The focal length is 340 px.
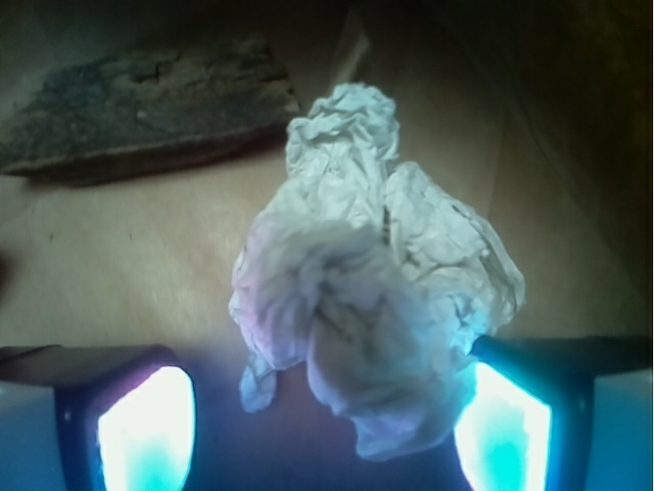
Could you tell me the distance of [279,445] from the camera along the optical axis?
0.248ft

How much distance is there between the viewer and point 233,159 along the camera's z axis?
8.2 cm

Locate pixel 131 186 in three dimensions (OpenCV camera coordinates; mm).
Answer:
(-43, -15, 80)

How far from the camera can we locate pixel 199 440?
2.97 inches

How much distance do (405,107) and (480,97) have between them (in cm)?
2.1

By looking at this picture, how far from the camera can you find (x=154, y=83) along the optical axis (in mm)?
76

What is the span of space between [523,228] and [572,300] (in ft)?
0.07

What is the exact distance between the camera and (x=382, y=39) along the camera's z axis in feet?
0.28

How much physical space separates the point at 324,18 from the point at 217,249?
64mm

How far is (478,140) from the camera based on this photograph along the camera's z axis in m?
0.09

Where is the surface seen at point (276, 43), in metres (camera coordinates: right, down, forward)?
(-0.009, -0.052, 0.082)

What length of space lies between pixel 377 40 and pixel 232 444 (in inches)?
4.12

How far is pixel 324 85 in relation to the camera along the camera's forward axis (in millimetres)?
83

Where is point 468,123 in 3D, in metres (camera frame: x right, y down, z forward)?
(0.041, -0.033, 0.086)

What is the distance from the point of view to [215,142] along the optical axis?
0.253 ft

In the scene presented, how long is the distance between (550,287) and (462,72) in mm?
60

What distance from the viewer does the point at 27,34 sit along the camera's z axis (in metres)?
0.07
